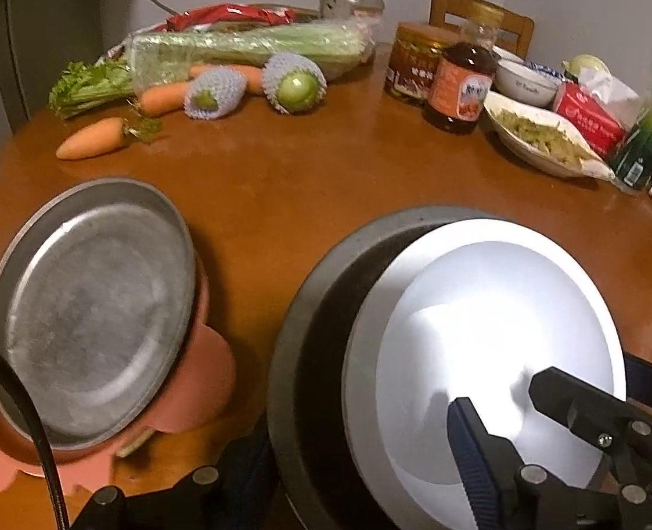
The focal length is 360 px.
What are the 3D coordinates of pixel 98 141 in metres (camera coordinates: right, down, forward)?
(-0.218, -0.123, 0.275)

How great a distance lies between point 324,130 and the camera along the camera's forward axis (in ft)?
1.08

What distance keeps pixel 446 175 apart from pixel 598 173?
206 mm

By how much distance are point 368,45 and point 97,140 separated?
31.9 centimetres

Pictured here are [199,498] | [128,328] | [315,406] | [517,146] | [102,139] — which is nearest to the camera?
[199,498]

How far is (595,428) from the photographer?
82 mm

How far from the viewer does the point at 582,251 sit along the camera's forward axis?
25.9cm

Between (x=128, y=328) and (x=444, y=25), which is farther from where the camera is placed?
(x=444, y=25)

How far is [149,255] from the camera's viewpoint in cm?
16.7

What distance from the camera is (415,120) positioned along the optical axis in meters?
0.37

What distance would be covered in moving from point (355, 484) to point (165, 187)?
0.25 meters

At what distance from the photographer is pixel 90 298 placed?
0.16 meters

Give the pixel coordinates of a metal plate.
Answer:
[92, 308]

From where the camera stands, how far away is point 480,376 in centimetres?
12.8

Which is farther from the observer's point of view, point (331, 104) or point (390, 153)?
point (331, 104)

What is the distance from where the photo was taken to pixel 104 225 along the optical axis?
17.6 cm

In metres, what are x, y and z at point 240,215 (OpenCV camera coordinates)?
(-0.059, -0.035, 0.242)

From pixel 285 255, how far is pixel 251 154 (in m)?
0.12

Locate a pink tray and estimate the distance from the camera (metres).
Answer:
(191, 383), 0.127 metres
